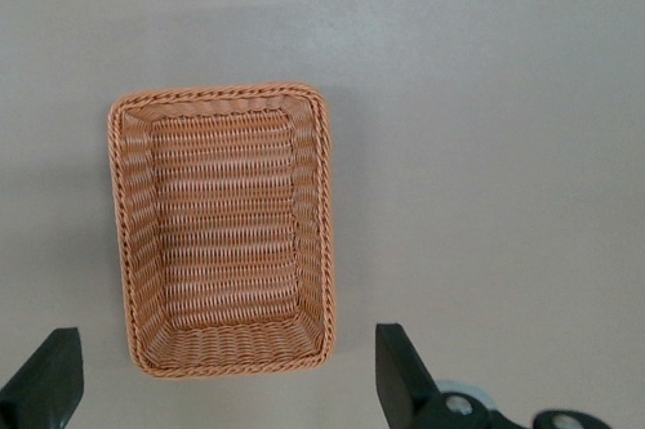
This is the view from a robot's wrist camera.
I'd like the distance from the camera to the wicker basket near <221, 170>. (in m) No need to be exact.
I'd say 0.61 m.

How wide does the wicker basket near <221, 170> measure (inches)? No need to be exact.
Around 9 in, I'd say.

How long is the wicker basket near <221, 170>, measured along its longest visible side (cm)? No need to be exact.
It comes to about 34 cm.

